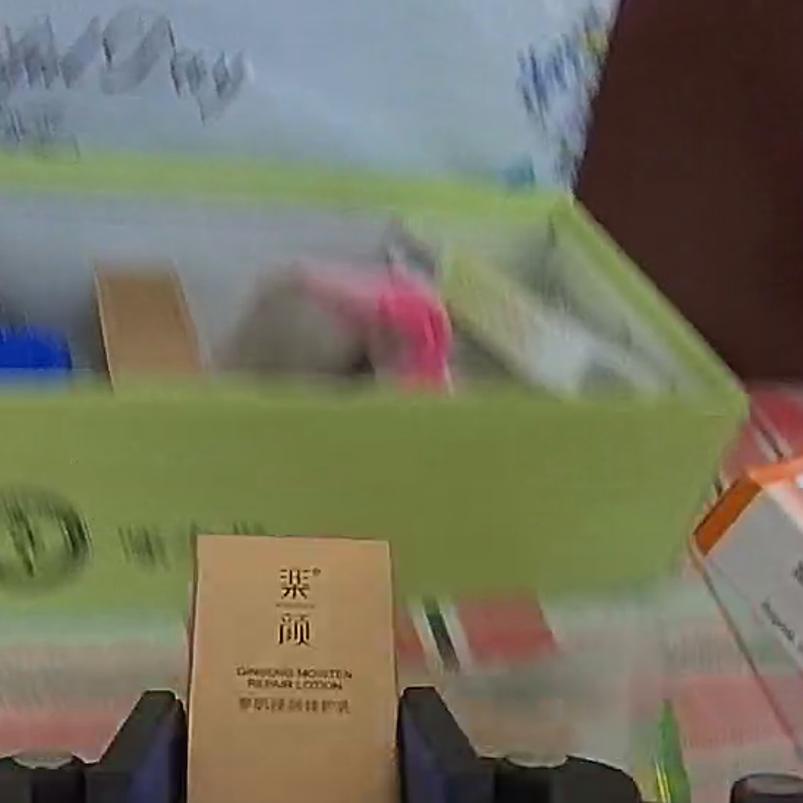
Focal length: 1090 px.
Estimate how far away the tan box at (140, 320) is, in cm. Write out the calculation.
Real size ≈ 3.2 cm
Edges: (100, 327), (189, 313)
Apparent size = sqrt((189 - 100)^2 + (327 - 313)^2) = 90 px
Distance = focal length * real size / apparent size = 1090 * 3.2 / 90 = 38.8 cm
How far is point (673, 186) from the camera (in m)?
0.480
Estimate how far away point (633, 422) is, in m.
0.332
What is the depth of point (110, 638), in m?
0.332
